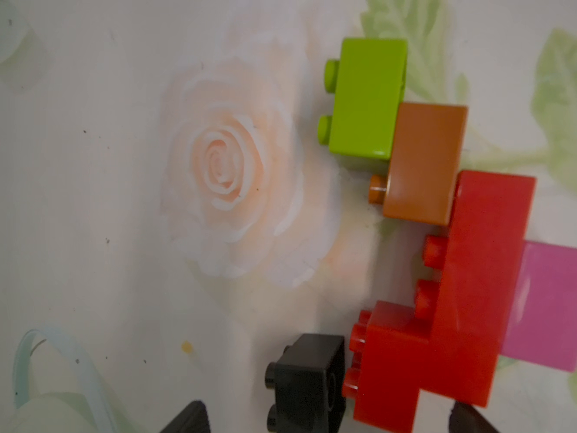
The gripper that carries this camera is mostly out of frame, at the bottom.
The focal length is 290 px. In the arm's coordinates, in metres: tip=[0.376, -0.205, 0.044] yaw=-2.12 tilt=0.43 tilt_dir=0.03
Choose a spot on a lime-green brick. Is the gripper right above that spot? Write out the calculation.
Lime-green brick: at (367, 96)
Where the gripper would land: (339, 396)
Error right in the picture ≈ 0.009 m
Error up in the picture ≈ 0.097 m
Picture right, in the arm's axes = (cos(yaw), sin(yaw)) = (cos(-2.12), sin(-2.12)) = (-0.522, -0.853)
Picture up, in the arm's axes = (-sin(yaw), cos(yaw)) = (0.853, -0.522)
Move = error right · picture right + error up · picture up = 0.009 · (-0.522, -0.853) + 0.097 · (0.853, -0.522) = (0.078, -0.058) m
New position = tip + move = (0.376, -0.205) + (0.078, -0.058) = (0.454, -0.263) m
Length of the move = √(0.078² + (-0.058)²) = 0.097 m
Lined up (within 0.02 m)? 0.097 ≥ 0.02, so no
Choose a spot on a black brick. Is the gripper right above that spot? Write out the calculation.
Black brick: at (311, 397)
Where the gripper would land: (339, 396)
Error right in the picture ≈ -0.011 m
Error up in the picture ≈ 0.000 m
Picture right, in the arm's axes = (cos(yaw), sin(yaw)) = (cos(-2.12), sin(-2.12)) = (-0.522, -0.853)
Picture up, in the arm's axes = (-sin(yaw), cos(yaw)) = (0.853, -0.522)
Move = error right · picture right + error up · picture up = -0.011 · (-0.522, -0.853) + 0.000 · (0.853, -0.522) = (0.006, 0.009) m
New position = tip + move = (0.376, -0.205) + (0.006, 0.009) = (0.382, -0.196) m
Length of the move = √(0.006² + 0.009²) = 0.011 m
Lined up (within 0.02 m)? 0.011 < 0.02, so yes
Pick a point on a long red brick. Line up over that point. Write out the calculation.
Long red brick: at (482, 279)
Where the gripper would land: (339, 396)
Error right in the picture ≈ 0.044 m
Error up in the picture ≈ 0.043 m
Picture right, in the arm's axes = (cos(yaw), sin(yaw)) = (cos(-2.12), sin(-2.12)) = (-0.522, -0.853)
Picture up, in the arm's axes = (-sin(yaw), cos(yaw)) = (0.853, -0.522)
Move = error right · picture right + error up · picture up = 0.044 · (-0.522, -0.853) + 0.043 · (0.853, -0.522) = (0.014, -0.060) m
New position = tip + move = (0.376, -0.205) + (0.014, -0.060) = (0.390, -0.265) m
Length of the move = √(0.014² + (-0.060)²) = 0.062 m
Already lined up (within 0.02 m)? 0.062 ≥ 0.02, so no
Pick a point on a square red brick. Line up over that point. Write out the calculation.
Square red brick: at (389, 384)
Where the gripper would land: (339, 396)
Error right in the picture ≈ 0.017 m
Error up in the picture ≈ 0.008 m
Picture right, in the arm's axes = (cos(yaw), sin(yaw)) = (cos(-2.12), sin(-2.12)) = (-0.522, -0.853)
Picture up, in the arm's axes = (-sin(yaw), cos(yaw)) = (0.853, -0.522)
Move = error right · picture right + error up · picture up = 0.017 · (-0.522, -0.853) + 0.008 · (0.853, -0.522) = (-0.002, -0.019) m
New position = tip + move = (0.376, -0.205) + (-0.002, -0.019) = (0.374, -0.224) m
Length of the move = √((-0.002)² + (-0.019)²) = 0.019 m
Already lined up (within 0.02 m)? 0.019 < 0.02, so yes
